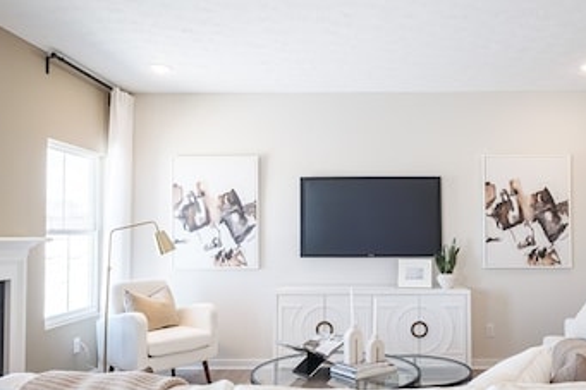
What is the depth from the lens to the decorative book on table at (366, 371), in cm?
251.3
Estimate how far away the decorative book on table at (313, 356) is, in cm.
286.5
